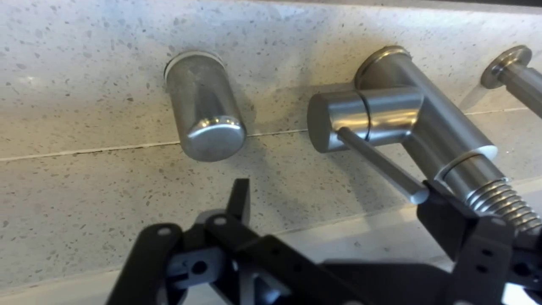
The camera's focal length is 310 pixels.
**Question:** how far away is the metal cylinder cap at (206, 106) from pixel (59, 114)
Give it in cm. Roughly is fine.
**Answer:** I'd say 12 centimetres.

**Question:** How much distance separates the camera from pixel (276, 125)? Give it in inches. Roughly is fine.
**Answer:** That's 12 inches.

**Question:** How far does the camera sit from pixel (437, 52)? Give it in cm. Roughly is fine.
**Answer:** Maybe 29 centimetres.

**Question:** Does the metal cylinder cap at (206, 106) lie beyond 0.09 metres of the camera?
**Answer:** yes

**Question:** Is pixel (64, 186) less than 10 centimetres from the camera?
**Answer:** no

